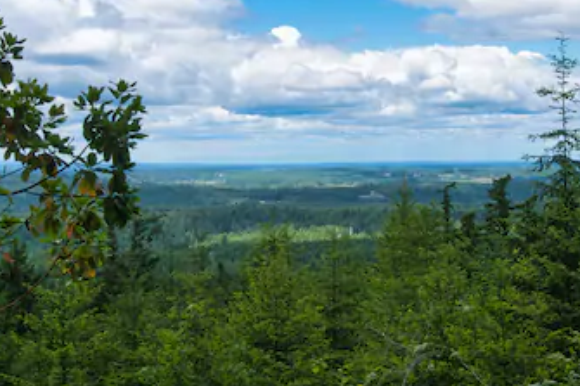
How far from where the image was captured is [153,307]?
2931 centimetres

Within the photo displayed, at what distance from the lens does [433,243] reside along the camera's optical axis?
27.2m

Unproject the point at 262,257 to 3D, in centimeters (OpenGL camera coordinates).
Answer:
(-88, -210, -2220)

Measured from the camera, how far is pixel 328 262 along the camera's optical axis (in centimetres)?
2693

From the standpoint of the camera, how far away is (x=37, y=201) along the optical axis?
143 inches

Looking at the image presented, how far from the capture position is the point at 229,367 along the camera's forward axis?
48.7 ft

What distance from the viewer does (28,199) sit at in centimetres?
381

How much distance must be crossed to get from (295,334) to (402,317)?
3.39 meters

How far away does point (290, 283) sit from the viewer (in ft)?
60.0

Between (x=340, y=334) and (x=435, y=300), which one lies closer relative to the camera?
(x=435, y=300)

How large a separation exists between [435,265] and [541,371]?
776 centimetres

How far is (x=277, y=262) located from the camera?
19.3m

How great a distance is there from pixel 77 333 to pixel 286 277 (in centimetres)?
579

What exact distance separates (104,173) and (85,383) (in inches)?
640

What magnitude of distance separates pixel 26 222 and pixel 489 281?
1483cm

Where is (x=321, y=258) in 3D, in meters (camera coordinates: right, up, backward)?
(1.41, -2.87, -29.24)

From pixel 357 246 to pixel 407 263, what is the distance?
1012 centimetres

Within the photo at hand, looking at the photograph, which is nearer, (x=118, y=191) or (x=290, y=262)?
(x=118, y=191)

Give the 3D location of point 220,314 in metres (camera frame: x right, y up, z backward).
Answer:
(-2.44, -4.32, -24.42)

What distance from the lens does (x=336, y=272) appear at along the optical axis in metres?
26.2

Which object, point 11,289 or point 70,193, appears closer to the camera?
point 70,193

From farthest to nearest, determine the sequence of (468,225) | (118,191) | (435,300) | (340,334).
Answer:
(468,225) > (340,334) > (435,300) > (118,191)

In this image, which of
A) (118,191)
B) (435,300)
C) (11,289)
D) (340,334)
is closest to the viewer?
(118,191)
